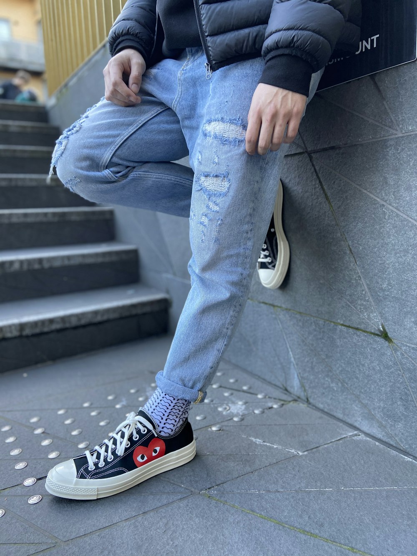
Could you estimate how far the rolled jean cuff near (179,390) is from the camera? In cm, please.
Approx. 117.0 cm.
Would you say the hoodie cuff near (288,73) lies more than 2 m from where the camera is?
No.
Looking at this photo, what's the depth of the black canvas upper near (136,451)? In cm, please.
Approx. 118.8 cm.
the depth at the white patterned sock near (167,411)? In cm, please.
Approx. 120.3 cm.
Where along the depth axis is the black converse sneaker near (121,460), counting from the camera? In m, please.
Approx. 1.174 m.
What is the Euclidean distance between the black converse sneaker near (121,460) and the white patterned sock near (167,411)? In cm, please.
Approx. 12.2 cm.
